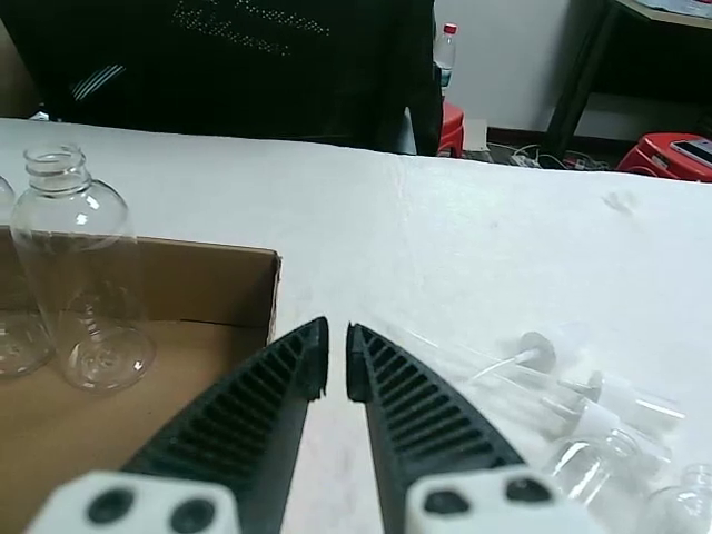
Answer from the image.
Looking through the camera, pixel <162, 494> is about 7.4 cm away.
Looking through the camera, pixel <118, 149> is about 47.7 cm away.
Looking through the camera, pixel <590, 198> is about 46.2 cm away.
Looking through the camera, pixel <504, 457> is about 8.6 cm away.
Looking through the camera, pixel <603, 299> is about 35.7 cm away.
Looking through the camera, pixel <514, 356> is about 31.1 cm away.
